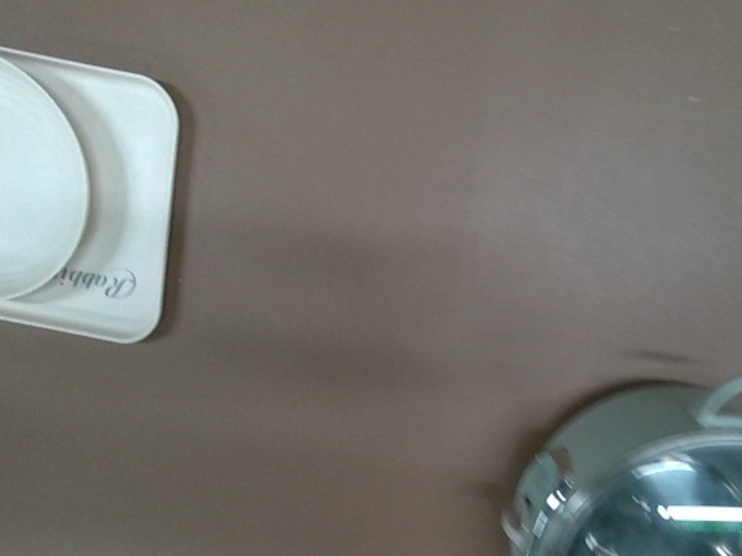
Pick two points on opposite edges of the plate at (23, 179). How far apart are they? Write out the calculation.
Physical span ≈ 18.2 cm
Opposite edges: (23, 72), (23, 294)
Span in pixels = 294 − 72 = 222 px
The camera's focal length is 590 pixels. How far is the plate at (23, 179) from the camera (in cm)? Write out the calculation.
Depth = focal length × physical span ÷ span in pixels = 590 × 18.2 ÷ 222 = 48.4 cm
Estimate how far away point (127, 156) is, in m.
0.489
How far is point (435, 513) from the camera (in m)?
0.545
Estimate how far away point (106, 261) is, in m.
0.507
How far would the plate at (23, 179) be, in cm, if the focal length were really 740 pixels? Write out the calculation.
Depth = focal length × physical span ÷ span in pixels = 740 × 18.2 ÷ 222 = 60.7 cm
